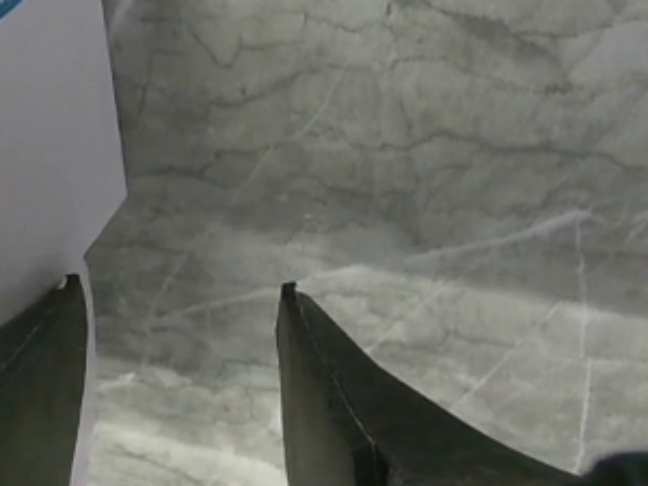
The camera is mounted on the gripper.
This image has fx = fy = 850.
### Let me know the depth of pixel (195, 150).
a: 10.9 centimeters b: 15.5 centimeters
b

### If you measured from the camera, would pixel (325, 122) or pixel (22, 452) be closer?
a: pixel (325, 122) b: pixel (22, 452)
b

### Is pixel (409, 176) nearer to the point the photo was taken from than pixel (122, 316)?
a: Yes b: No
a

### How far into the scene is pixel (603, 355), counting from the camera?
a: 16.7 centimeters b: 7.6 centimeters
a

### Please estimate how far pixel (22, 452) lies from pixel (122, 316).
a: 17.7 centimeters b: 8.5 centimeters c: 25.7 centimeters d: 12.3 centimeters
b

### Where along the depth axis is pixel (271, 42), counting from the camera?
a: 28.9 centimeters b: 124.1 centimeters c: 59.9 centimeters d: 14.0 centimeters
d

